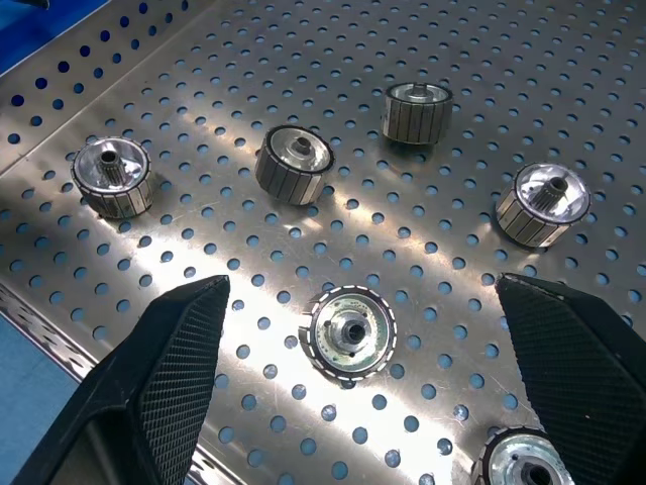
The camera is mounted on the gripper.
distance from the spot at (x=223, y=378) to the roller @ (x=352, y=334) (centimetres)? Reply in plain English. Straight line: 6.6 centimetres.
What depth does the camera see the roller @ (x=352, y=334) at (centimetres)? Reply in plain English. 16.6 centimetres.
Could you check if the spot at (x=545, y=278) is closer to the camera than 11 centimetres? Yes or no? No.
Can you tell me whether the spot at (x=461, y=144) or the spot at (x=48, y=303) is closer to the camera? Reply in plain English. I'd say the spot at (x=48, y=303).
What's the depth of the spot at (x=59, y=241) in this frame (centimetres)? Reply in plain English. The depth is 21.0 centimetres.
How far is the spot at (x=545, y=278) from the spot at (x=59, y=241) (centimetres)? Reply in plain English. Roughly 25.7 centimetres in a straight line.
I want to know how far the spot at (x=461, y=144) is from the spot at (x=300, y=142). I need it in centimetres. Reply in plain English. About 10.4 centimetres apart.
